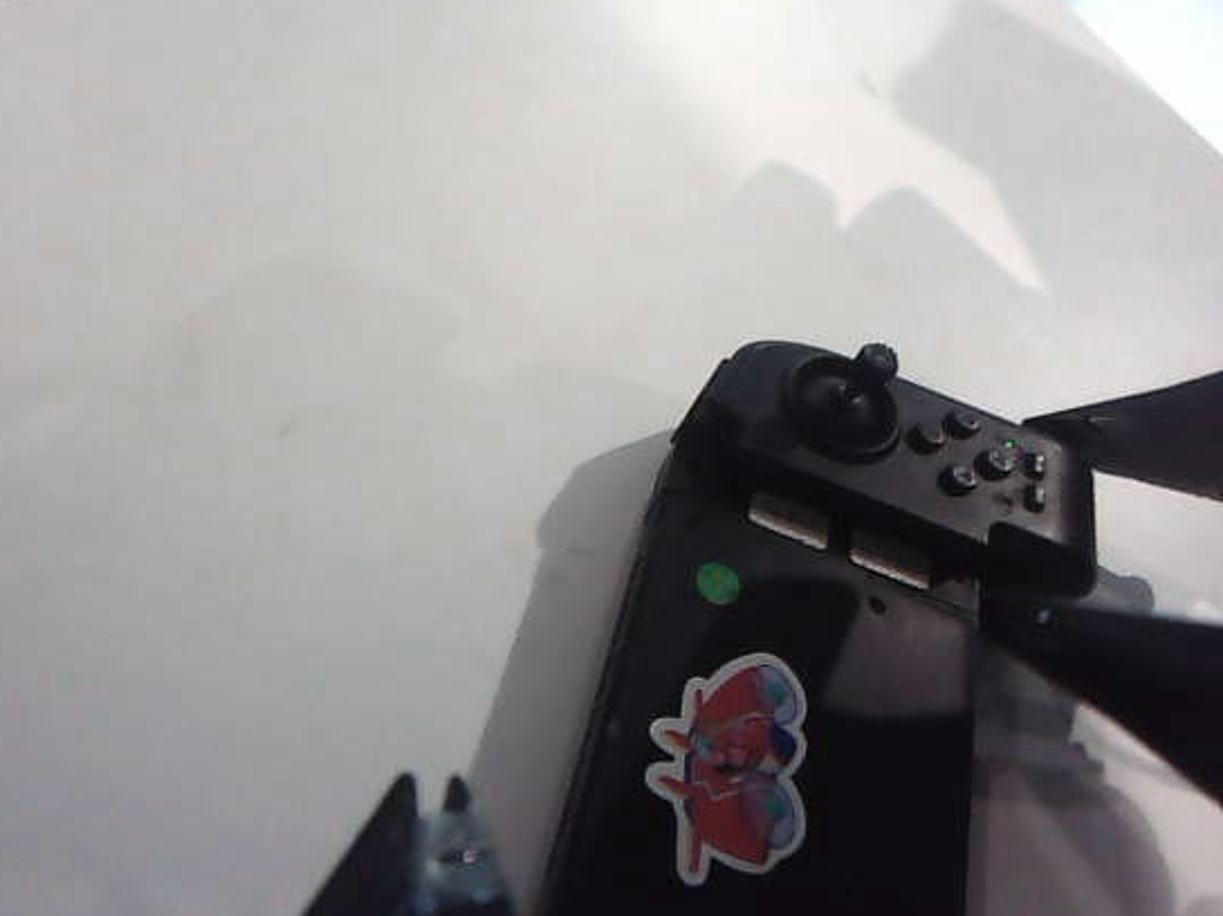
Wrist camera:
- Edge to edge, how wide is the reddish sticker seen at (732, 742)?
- 0.032 m.
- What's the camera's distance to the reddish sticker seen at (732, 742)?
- 0.213 m.
